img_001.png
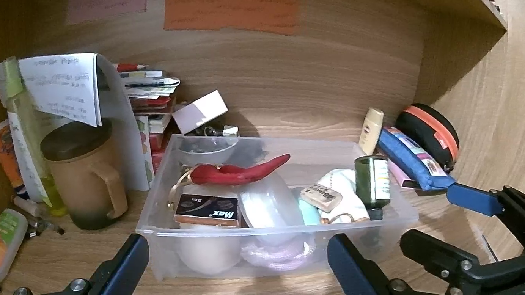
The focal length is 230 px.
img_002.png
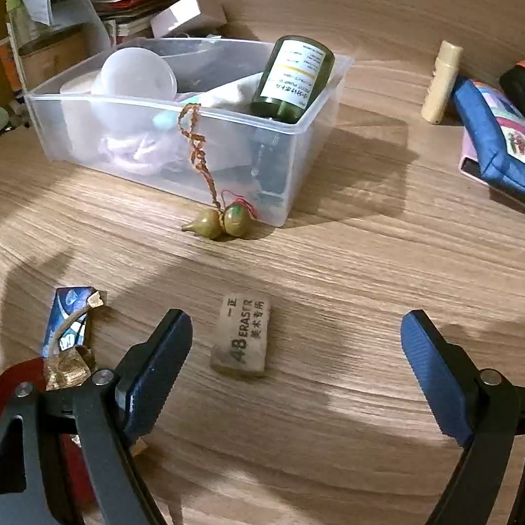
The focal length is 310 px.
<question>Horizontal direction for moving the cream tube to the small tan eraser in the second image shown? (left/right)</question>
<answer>left</answer>
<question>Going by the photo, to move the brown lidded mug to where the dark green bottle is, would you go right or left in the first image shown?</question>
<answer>right</answer>
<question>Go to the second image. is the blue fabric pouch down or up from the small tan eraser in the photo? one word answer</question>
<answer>up</answer>
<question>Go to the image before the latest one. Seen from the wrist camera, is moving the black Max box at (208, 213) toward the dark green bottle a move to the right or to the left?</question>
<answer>right</answer>
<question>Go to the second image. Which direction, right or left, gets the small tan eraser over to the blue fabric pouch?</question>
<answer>right</answer>
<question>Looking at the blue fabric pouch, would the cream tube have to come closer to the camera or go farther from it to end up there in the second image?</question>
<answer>closer</answer>
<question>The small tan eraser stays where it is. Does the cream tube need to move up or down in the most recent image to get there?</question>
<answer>down</answer>
